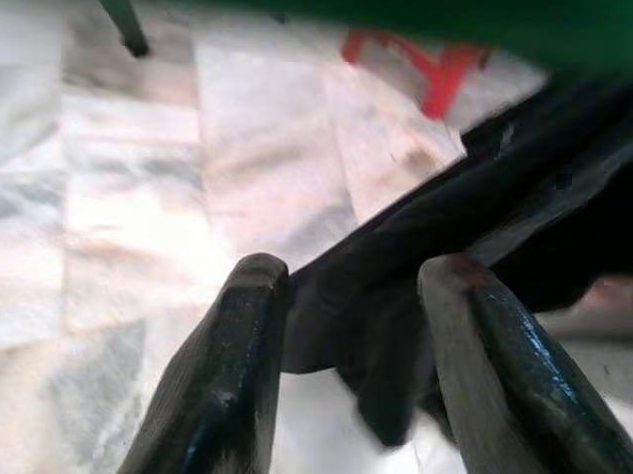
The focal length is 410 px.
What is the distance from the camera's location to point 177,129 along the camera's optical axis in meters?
0.93

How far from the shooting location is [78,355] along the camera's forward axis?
2.275 feet

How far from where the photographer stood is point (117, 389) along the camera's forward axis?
679mm

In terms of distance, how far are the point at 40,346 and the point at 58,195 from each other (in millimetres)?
309

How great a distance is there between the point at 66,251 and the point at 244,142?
435mm

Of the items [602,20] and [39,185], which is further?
[39,185]

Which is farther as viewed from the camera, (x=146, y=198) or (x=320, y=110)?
(x=320, y=110)

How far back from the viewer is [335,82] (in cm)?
108.4

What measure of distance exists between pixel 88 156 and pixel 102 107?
0.13 metres

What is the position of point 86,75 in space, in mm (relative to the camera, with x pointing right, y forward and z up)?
(-544, 952, 383)

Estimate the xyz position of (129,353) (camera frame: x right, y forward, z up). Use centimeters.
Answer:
(-32.8, 70.8, -20.5)

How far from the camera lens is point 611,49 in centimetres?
12.8

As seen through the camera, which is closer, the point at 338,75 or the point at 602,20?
the point at 602,20

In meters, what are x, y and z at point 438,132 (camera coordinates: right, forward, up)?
(0.330, 1.080, 0.282)

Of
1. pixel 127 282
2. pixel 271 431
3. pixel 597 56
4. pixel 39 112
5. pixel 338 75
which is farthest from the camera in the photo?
pixel 338 75

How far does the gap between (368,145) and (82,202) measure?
659mm

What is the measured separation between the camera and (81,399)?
0.67 m

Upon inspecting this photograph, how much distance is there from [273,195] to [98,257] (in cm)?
37.2

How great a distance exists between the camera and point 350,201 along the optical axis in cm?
93.2

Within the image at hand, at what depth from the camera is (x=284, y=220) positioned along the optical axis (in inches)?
34.66

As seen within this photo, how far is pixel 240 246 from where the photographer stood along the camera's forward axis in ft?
2.74

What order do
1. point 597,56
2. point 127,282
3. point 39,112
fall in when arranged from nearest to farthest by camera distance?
point 597,56 < point 127,282 < point 39,112

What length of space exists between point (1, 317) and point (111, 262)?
0.631 ft
